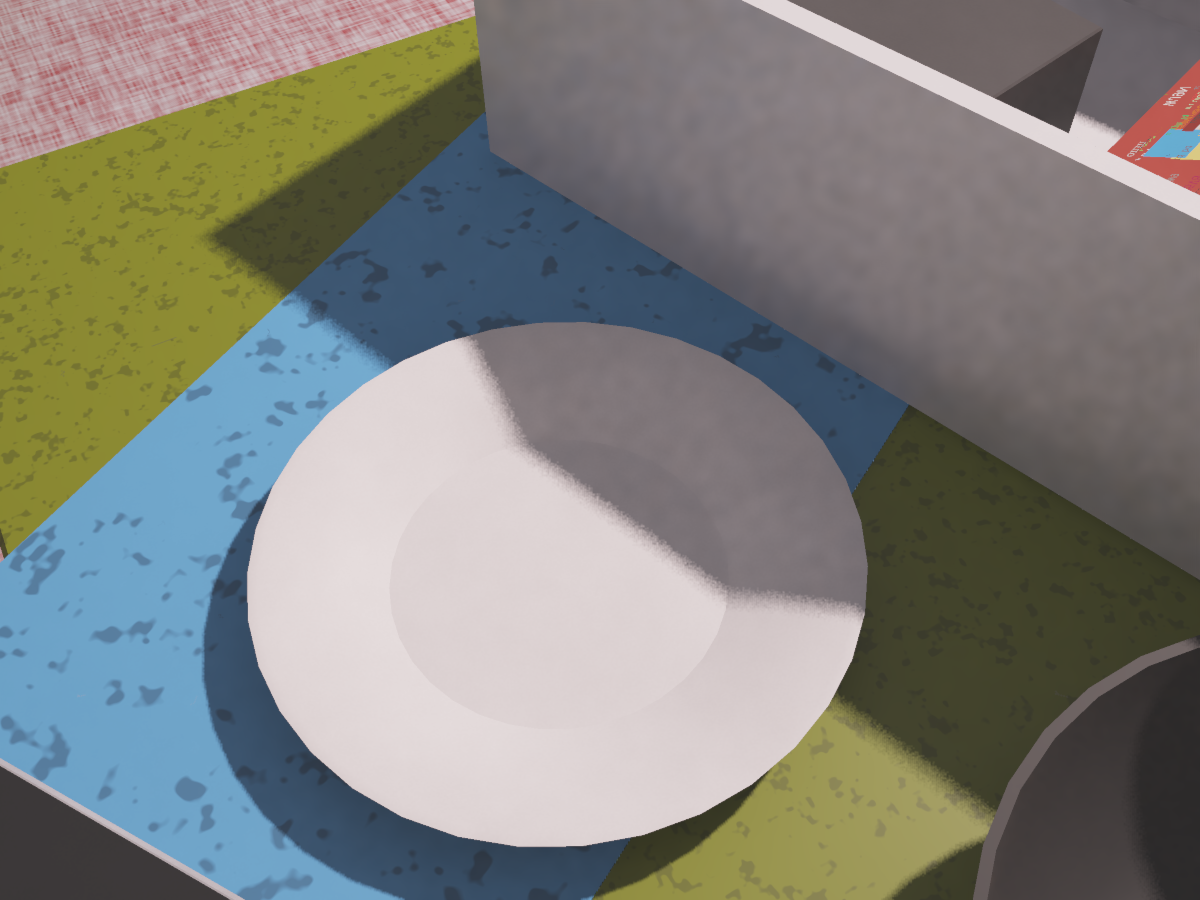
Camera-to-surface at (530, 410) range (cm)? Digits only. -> 43.5
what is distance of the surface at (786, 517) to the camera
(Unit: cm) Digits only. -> 40.3
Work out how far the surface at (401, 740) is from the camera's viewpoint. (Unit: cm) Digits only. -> 36.0
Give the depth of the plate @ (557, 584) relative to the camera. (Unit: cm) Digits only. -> 39.9
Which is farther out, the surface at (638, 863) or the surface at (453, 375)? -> surface at (453, 375)
